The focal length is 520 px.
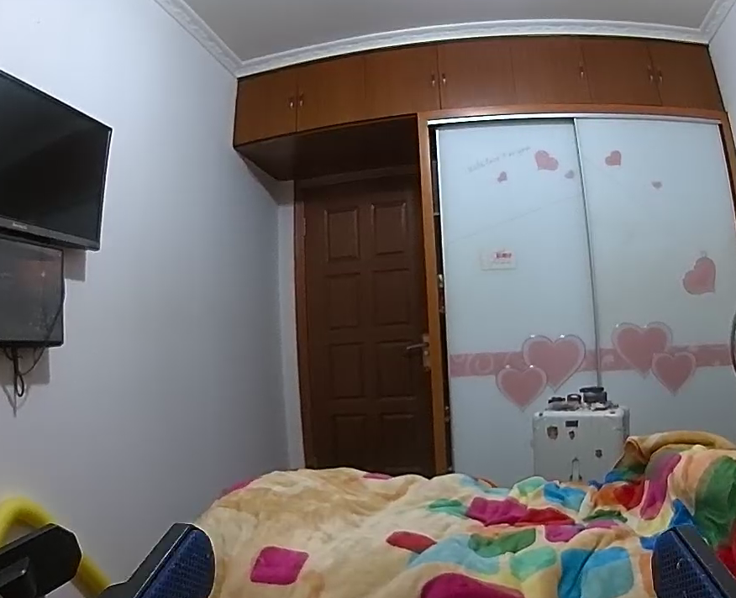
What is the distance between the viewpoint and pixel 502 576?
660mm

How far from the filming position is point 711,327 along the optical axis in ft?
6.481

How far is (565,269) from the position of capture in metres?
2.212

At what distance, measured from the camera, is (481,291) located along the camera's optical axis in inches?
91.01

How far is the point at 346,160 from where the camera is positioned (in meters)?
2.994

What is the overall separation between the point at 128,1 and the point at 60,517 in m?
1.930

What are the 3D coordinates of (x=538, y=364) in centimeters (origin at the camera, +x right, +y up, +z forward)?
(75.0, -27.7, 219.3)

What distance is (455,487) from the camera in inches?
46.03

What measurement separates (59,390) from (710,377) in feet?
8.358

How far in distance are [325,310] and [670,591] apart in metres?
3.052

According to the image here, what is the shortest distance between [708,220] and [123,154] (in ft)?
8.250

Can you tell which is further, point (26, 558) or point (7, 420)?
point (7, 420)

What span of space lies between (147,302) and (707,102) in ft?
8.948

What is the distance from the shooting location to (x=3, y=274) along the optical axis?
115.3cm

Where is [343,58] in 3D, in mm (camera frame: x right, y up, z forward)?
(-162, 1301, 2593)

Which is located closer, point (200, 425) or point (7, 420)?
point (7, 420)

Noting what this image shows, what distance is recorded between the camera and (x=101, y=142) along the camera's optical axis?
5.095 ft

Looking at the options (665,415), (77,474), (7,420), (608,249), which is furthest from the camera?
(608,249)

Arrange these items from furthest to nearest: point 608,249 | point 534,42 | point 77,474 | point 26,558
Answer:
1. point 534,42
2. point 608,249
3. point 77,474
4. point 26,558

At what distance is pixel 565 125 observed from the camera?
229.1cm

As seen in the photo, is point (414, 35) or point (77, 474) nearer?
point (77, 474)

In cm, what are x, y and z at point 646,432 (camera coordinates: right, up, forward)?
(121.5, -55.4, 198.9)

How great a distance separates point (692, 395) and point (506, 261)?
41.23 inches
